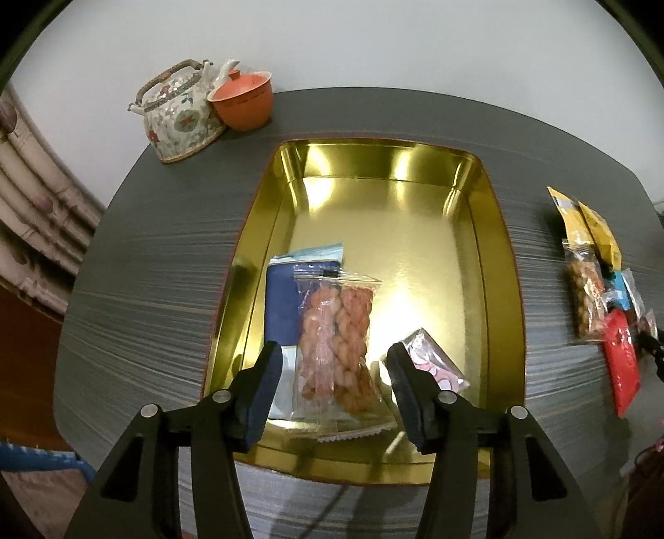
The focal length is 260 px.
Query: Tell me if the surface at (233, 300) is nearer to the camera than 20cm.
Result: yes
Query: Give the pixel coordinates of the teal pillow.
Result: I can't tell, because I don't see any teal pillow.
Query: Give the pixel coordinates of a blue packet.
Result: (282, 307)
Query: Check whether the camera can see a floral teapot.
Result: yes
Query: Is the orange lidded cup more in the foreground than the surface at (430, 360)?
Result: no
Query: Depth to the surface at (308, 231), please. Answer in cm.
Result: Approximately 20.6cm.
